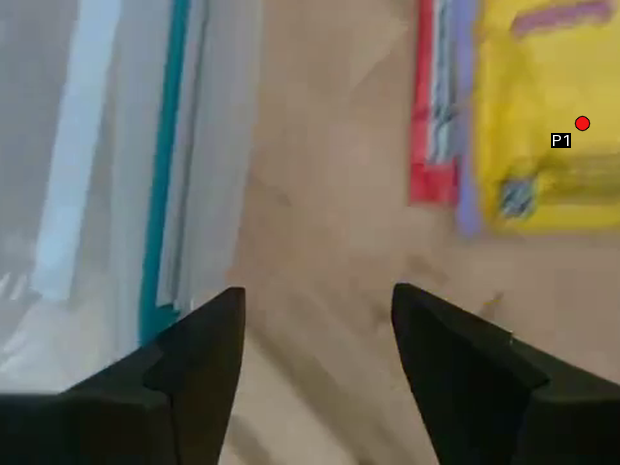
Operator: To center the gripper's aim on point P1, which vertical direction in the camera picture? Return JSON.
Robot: {"result": "up"}
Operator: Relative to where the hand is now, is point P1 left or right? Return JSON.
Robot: {"result": "right"}
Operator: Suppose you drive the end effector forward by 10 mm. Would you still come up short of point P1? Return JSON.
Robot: {"result": true}
